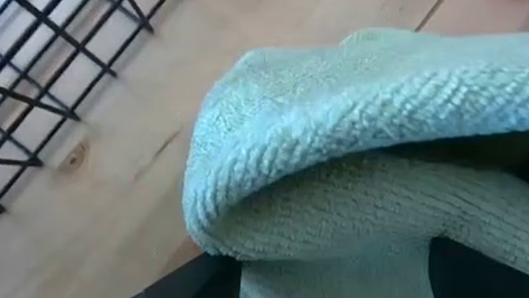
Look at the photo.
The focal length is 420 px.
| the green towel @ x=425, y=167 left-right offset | 0.02 meters to the right |
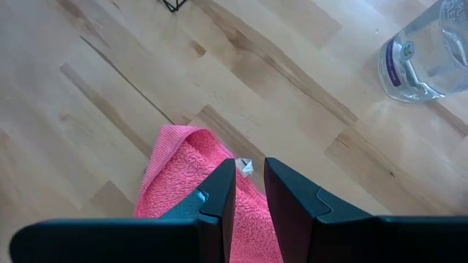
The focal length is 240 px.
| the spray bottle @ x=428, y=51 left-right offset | 0.16 meters to the right |
